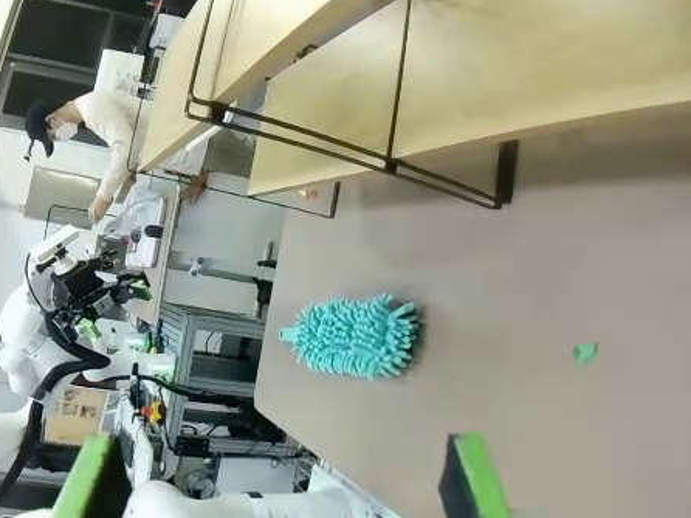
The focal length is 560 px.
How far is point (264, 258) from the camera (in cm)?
338.6
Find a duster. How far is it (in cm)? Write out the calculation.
Location: (352, 334)
Endpoints: (349, 297), (356, 378)
Apparent size = √((356 − 349)² + (378 − 297)²) = 81 px
Physical size ≈ 11.4 cm
Distance from the camera = focal length × physical size ÷ apparent size = 560 × 11.4 ÷ 81 = 78.8 cm
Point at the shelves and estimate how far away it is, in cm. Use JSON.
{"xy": [515, 62], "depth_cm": 36.3}
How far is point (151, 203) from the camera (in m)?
2.34
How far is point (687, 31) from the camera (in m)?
0.22
